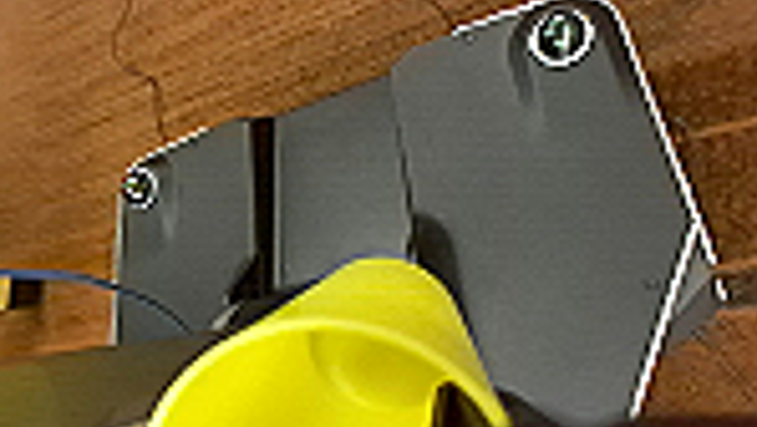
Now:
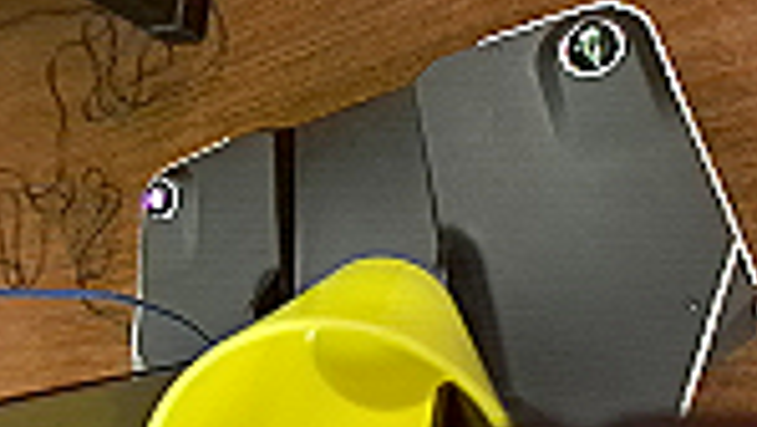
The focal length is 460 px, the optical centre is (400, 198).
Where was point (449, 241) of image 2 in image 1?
[422, 226]
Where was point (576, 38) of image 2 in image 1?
[546, 27]
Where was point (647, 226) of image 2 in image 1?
[611, 210]
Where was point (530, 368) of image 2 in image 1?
[500, 348]
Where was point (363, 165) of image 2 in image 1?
[340, 153]
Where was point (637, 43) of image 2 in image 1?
[604, 32]
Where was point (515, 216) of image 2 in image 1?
[486, 202]
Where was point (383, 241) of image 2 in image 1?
[360, 228]
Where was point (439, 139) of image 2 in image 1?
[413, 128]
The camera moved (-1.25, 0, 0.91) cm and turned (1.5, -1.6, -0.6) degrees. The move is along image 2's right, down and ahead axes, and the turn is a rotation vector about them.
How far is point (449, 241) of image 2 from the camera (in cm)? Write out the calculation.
Match in image 1: (422, 226)
Lens distortion: small
Corrected for the turn = (422, 226) rotated by (-1.5, 1.6, 0.6) degrees = (435, 238)
Disparity in x = 435 - 449 = -14 px
Pixels from centre = 435 - 400 = 35 px
Depth = (focal length * move right - pixels from centre * move ahead) / disparity = (460 * (-1.25) - 35 * 0.91) / (-14) = (-575 - 31.85) / (-14) = -606.85 / (-14) = 43.3 cm
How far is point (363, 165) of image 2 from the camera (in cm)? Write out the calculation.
Match in image 1: (340, 153)
Lens distortion: small
Corrected for the turn = (340, 153) rotated by (-1.5, 1.6, 0.6) degrees = (354, 165)
Disparity in x = 354 - 363 = -9 px, too small to triangulate
Depth by eye: about 55.3 cm
